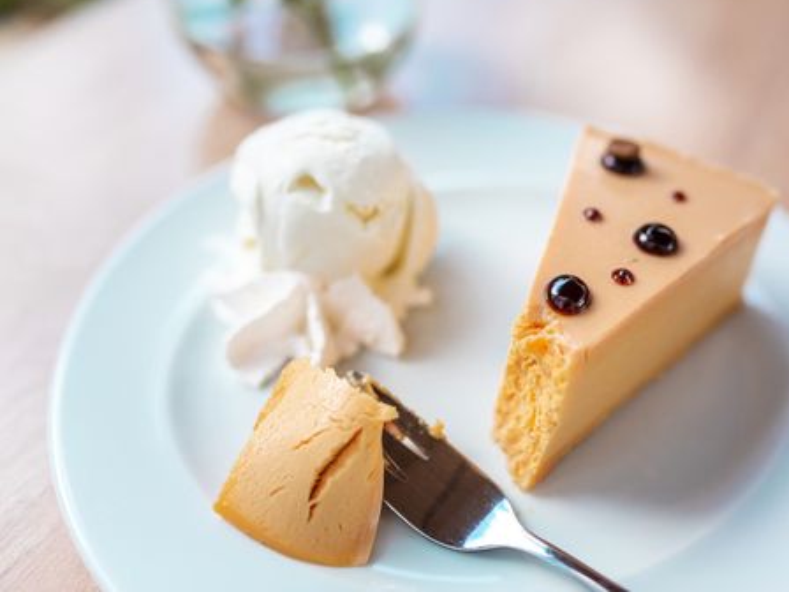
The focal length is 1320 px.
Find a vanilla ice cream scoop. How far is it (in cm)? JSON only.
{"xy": [324, 242], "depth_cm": 33.9}
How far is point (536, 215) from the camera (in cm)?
38.0
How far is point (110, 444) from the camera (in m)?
0.31
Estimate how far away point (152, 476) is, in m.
0.30
